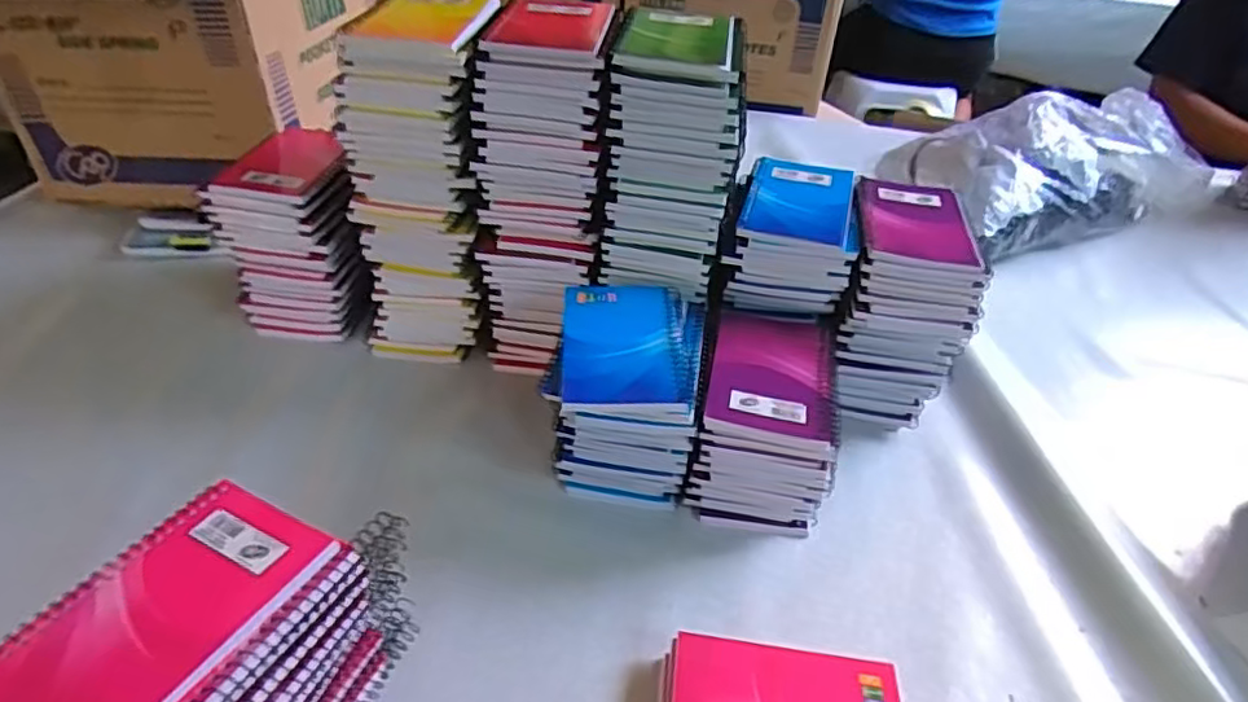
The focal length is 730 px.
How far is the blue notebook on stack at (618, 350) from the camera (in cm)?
51.6
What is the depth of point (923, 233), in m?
0.575
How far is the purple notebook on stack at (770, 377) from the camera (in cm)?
52.3
